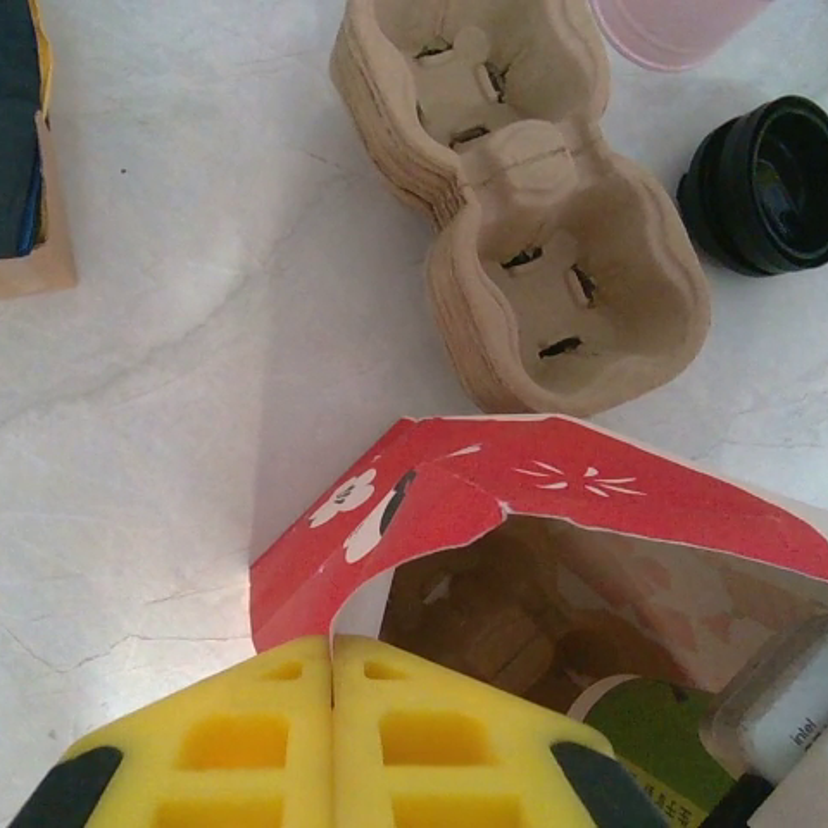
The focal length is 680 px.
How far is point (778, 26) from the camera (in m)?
0.41
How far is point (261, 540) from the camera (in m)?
0.34
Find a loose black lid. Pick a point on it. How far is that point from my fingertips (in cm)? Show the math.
Where the fingertips would meet: at (332, 672), depth ≈ 9.3 cm
Loose black lid: at (777, 159), depth ≈ 37.2 cm
Forward = object depth − fingertip depth = 37.2 − 9.3 = 27.9 cm
Right of the fingertips ≈ 24.9 cm
Down from the fingertips ≈ -17.8 cm
Straight-line distance = √(forward² + right² + down²) = √(27.9² + 24.9² + (-17.8)²) = 41.4 cm
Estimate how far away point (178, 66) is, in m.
0.35
